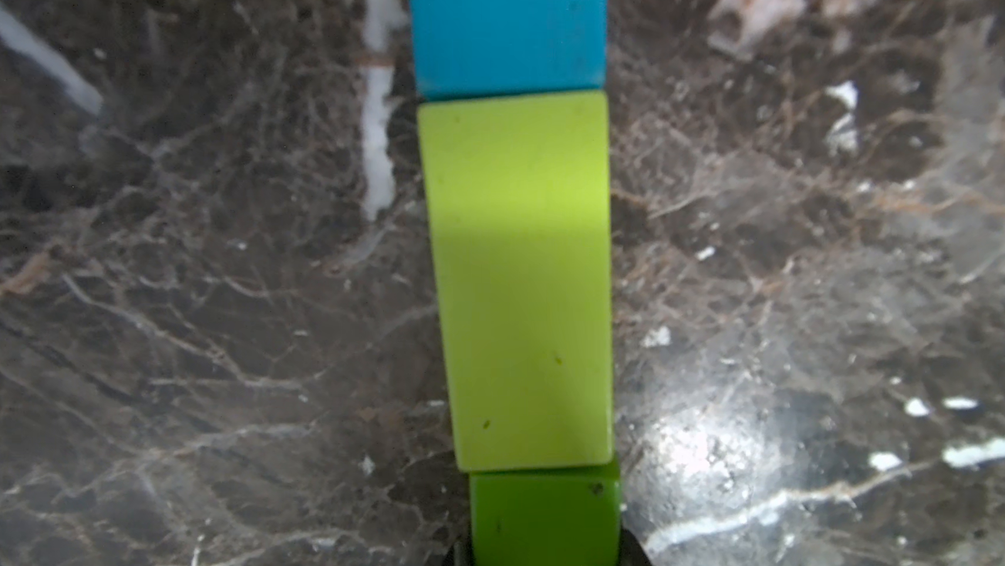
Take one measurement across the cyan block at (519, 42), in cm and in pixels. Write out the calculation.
True size ≈ 2.9 cm
Edge pixels: (412, 42), (606, 42)
Size in pixels = 606 - 412 = 194 px
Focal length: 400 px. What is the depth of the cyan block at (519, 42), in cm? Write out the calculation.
Distance from the camera = focal length · true size / size in pixels = 400 · 2.9 / 194 = 6.0 cm
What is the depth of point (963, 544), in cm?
9.4
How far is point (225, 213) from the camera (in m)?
0.079
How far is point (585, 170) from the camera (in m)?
0.063
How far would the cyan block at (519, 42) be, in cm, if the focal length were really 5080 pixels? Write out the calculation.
Distance from the camera = focal length · true size / size in pixels = 5080 · 2.9 / 194 = 75.9 cm
